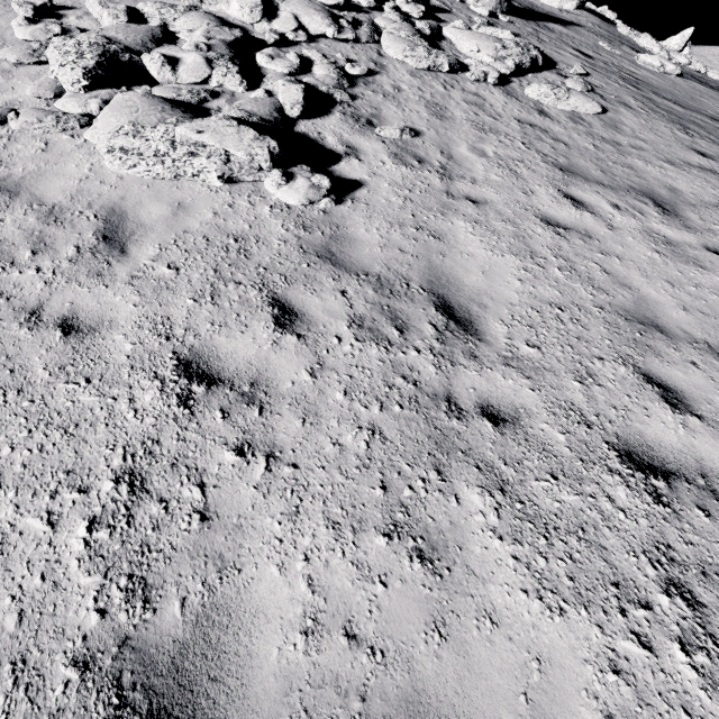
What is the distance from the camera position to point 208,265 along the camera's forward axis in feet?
13.6

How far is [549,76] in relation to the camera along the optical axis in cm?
1088

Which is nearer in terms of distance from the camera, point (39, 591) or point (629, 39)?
point (39, 591)

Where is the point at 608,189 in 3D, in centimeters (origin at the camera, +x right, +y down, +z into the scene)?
(481, -329, 695)

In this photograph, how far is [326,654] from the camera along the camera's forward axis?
87.6 inches

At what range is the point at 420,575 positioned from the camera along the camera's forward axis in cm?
253

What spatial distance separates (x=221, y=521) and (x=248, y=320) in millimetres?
1943

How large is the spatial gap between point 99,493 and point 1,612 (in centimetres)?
77

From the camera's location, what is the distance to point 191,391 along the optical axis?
3.18 metres

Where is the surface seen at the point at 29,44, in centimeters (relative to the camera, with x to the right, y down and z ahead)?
(-614, -587, 669)

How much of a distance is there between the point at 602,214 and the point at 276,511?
714 centimetres

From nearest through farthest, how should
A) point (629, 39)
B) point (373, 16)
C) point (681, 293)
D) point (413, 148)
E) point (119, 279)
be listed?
point (119, 279), point (681, 293), point (413, 148), point (373, 16), point (629, 39)

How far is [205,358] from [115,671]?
7.33 feet

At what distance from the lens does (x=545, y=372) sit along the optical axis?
3.82 metres

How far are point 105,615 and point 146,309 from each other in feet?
8.56

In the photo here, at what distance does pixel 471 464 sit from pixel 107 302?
3.88 metres

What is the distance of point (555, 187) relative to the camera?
6.67 m

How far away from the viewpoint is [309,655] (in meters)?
2.21

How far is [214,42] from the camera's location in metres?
7.47

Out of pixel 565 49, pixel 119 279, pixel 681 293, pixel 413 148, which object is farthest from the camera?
pixel 565 49

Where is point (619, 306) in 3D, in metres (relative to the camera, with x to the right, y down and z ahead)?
(3.39, -0.70, 4.68)

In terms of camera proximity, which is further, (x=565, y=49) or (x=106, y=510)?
(x=565, y=49)

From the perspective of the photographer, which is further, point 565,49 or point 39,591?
point 565,49
